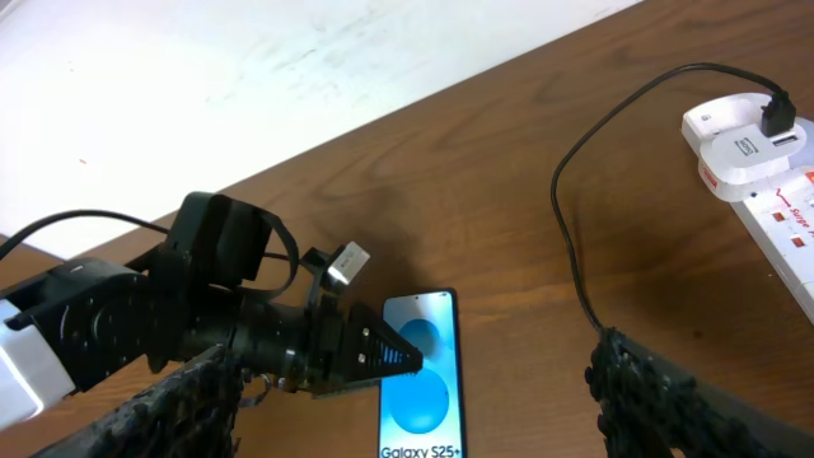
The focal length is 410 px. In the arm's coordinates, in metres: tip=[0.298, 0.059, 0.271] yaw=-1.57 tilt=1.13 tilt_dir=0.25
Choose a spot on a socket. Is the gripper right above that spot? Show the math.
Socket: pixel (787, 218)
Spot straight below the gripper: below the image
Error right in the image ~ 0.181 m
Error up in the image ~ 0.156 m
Image right, in the arm's axes = (cos(yaw), sin(yaw)) = (cos(-1.57), sin(-1.57)) = (0.001, -1.000)
Image up, in the arm's axes = (-sin(yaw), cos(yaw)) = (1.000, 0.001)
Move = error right * image right + error up * image up = 0.181 * (0.001, -1.000) + 0.156 * (1.000, 0.001) = (0.156, -0.181) m
Goal = tip + move = (0.298, 0.059) + (0.156, -0.181) = (0.454, -0.122) m
Distance to move = sqrt(0.156**2 + (-0.181)**2) = 0.239 m
Lined up (within 0.02 m)? 0.239 >= 0.02, so no
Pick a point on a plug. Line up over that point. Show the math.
Plug: pixel (782, 117)
Spot straight below the gripper: below the image
Error right in the image ~ 0.192 m
Error up in the image ~ 0.205 m
Image right, in the arm's axes = (cos(yaw), sin(yaw)) = (cos(-1.57), sin(-1.57)) = (0.001, -1.000)
Image up, in the arm's axes = (-sin(yaw), cos(yaw)) = (1.000, 0.001)
Move = error right * image right + error up * image up = 0.192 * (0.001, -1.000) + 0.205 * (1.000, 0.001) = (0.205, -0.192) m
Goal = tip + move = (0.298, 0.059) + (0.205, -0.192) = (0.503, -0.133) m
Distance to move = sqrt(0.205**2 + (-0.192)**2) = 0.281 m
Lined up before moving (within 0.02 m)? 0.281 >= 0.02, so no
